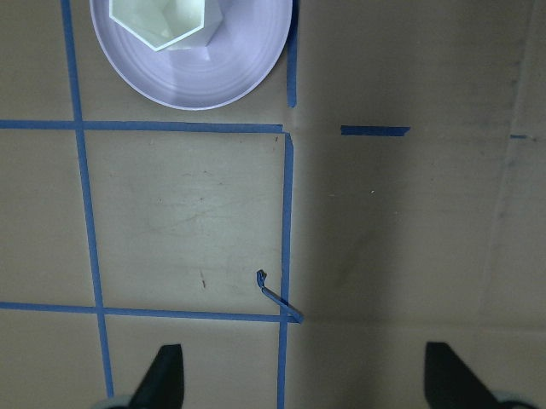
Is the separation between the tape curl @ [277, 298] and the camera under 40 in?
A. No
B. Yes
B

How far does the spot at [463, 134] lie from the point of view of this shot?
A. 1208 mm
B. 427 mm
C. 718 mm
B

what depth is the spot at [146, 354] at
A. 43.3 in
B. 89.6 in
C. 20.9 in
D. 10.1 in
C

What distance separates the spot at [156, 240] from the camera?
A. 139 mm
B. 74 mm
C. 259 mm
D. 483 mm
D

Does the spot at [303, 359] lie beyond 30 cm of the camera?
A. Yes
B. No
A

